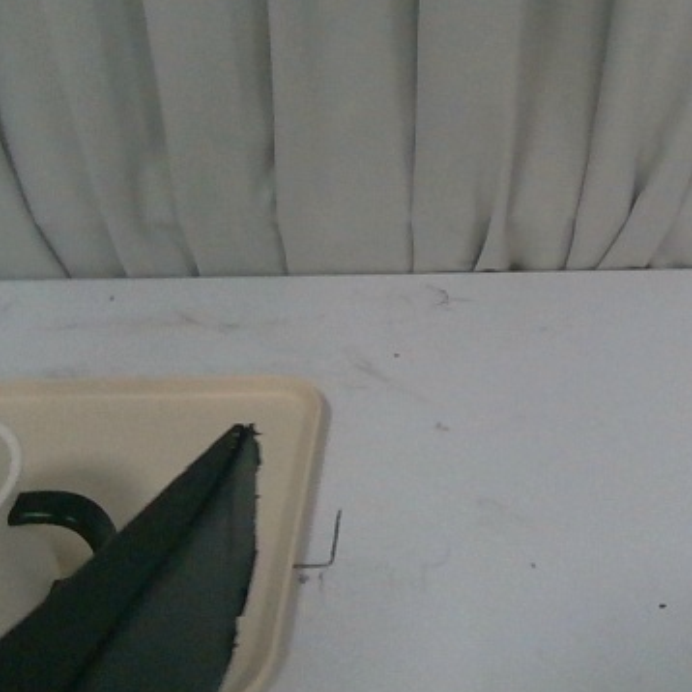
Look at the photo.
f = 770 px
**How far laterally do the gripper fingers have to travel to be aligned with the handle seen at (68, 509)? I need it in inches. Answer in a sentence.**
The lateral offset of the handle seen at (68, 509) from the gripper fingertips is 6.7 inches to the left.

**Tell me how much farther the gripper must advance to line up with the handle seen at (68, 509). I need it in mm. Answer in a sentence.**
Counting only the direction the gripper points, the handle seen at (68, 509) is ahead of the jaw tips by 150 millimetres.

